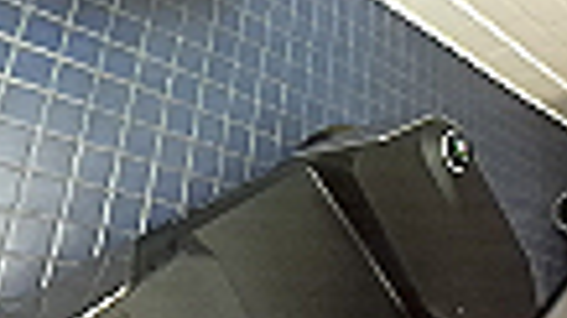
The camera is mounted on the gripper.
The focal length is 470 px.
Say the depth of the blue tiled floor at [2, 112]. Answer in centimetres. Digits only.
57.1

what is distance of point [507, 143] to the camera
Answer in centimetres. Digits only.
130.3

What's the camera's distance to point [80, 247] in centimetres? Digits only.
59.0

How far are point [18, 96] and the blue tiled floor at [2, 112] from each other in centimetres? Digits only.
2.8

Depth-wise, point [356, 315] or point [18, 96]: which comes first?
point [356, 315]

